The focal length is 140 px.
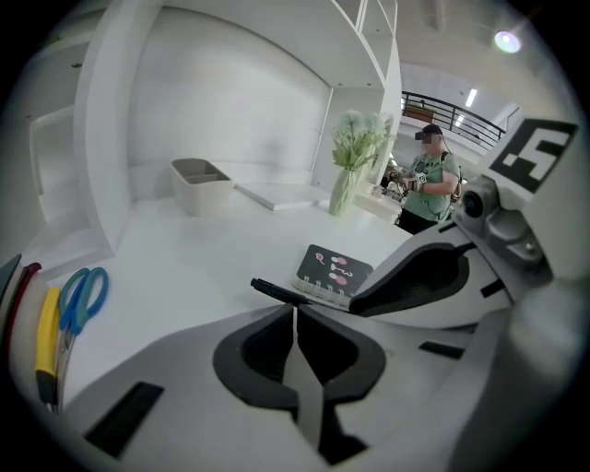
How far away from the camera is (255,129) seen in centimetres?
36.9

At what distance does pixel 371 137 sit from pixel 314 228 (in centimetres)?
26.6

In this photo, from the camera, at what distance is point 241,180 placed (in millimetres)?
413

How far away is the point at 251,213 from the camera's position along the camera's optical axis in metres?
0.28

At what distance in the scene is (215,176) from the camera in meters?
0.26

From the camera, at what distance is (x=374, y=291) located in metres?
0.09

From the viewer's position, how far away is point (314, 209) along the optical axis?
15.13 inches

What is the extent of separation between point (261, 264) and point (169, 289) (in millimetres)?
104

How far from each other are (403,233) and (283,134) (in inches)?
22.10

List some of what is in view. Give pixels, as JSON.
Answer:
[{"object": "white bin", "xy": [201, 183]}, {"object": "person", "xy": [429, 185]}]

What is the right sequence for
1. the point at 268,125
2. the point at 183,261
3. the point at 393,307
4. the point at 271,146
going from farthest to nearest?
the point at 271,146, the point at 268,125, the point at 183,261, the point at 393,307

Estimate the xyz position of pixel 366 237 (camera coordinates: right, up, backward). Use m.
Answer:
(0.169, -0.003, -0.306)

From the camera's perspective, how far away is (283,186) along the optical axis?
0.49 meters

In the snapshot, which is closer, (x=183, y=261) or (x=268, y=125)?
(x=183, y=261)

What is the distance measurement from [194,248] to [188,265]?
3.1cm

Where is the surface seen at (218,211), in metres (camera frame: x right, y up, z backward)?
(-0.150, 0.048, -0.250)

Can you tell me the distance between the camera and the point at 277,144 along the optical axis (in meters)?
0.45
